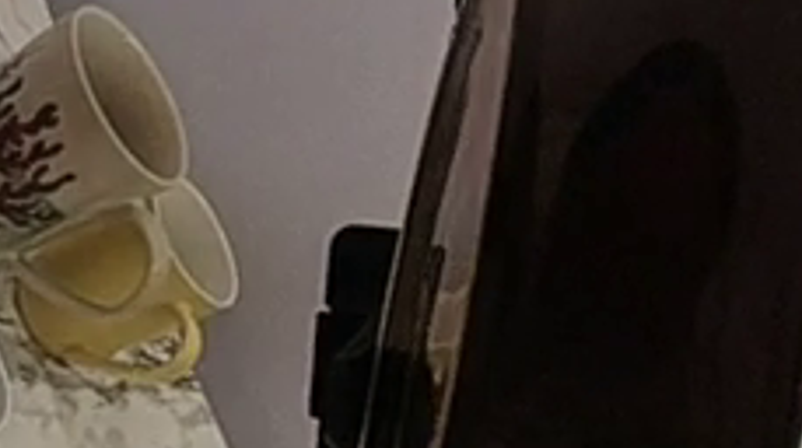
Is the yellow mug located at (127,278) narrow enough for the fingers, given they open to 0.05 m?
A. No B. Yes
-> A
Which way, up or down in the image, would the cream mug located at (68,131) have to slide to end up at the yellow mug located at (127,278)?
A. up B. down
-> B
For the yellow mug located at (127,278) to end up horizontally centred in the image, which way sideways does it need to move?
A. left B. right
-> B
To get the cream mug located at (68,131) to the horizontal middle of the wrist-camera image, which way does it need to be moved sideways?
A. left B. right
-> B
